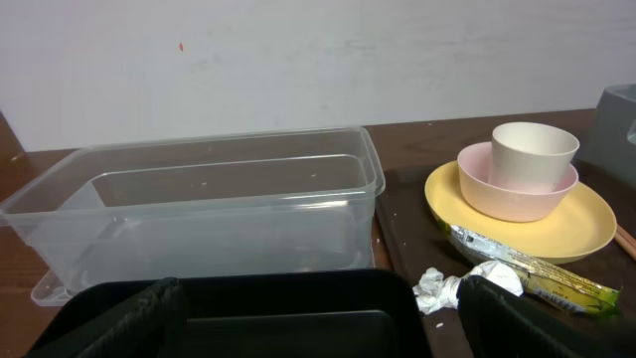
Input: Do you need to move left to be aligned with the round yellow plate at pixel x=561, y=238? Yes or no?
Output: No
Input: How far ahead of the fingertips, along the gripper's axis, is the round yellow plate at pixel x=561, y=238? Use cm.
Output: 19.2 centimeters
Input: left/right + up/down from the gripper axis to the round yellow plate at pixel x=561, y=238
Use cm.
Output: Right 24.2 centimeters and down 12.1 centimeters
